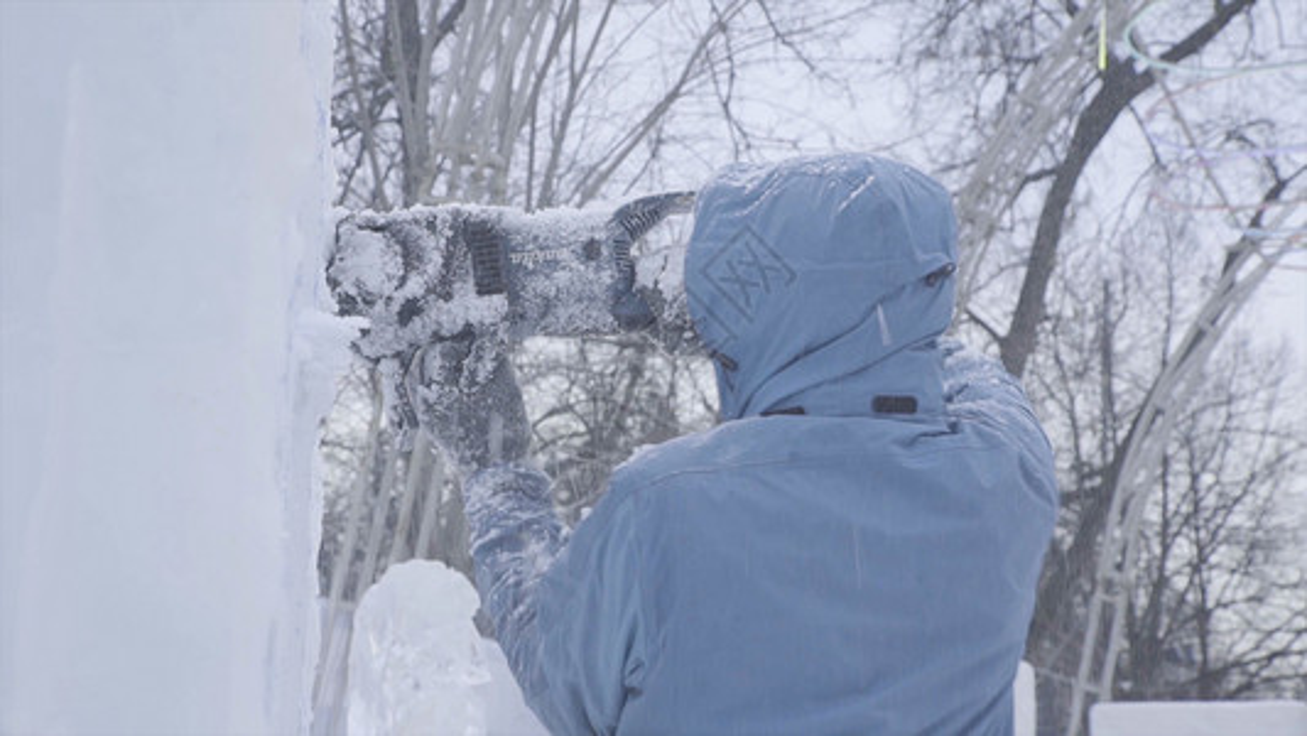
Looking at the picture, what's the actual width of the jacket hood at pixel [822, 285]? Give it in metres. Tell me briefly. The real width of the jacket hood at pixel [822, 285] is roughly 0.31 meters.
